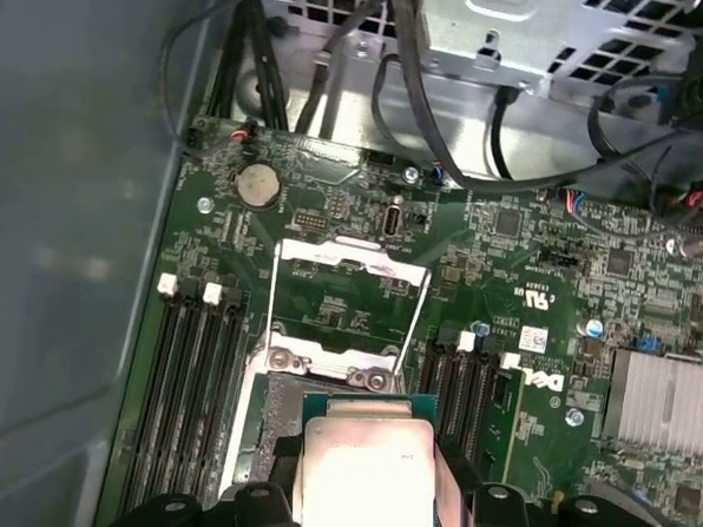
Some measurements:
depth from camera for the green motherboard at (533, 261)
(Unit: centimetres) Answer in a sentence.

In camera coordinates, the green motherboard at (533, 261) has a depth of 23.1 centimetres.

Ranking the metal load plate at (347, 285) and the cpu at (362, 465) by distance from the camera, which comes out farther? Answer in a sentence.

Between the metal load plate at (347, 285) and the cpu at (362, 465), the object deeper in the scene is the metal load plate.

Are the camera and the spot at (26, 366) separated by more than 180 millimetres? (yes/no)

No

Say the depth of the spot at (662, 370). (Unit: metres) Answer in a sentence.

Looking through the camera, the spot at (662, 370) is about 0.222 metres away.

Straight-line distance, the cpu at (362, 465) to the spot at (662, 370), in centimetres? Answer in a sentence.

Going straight from the cpu at (362, 465) to the spot at (662, 370) covers 16.1 centimetres.

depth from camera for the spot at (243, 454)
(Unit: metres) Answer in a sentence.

The spot at (243, 454) appears at a camera distance of 0.215 metres.

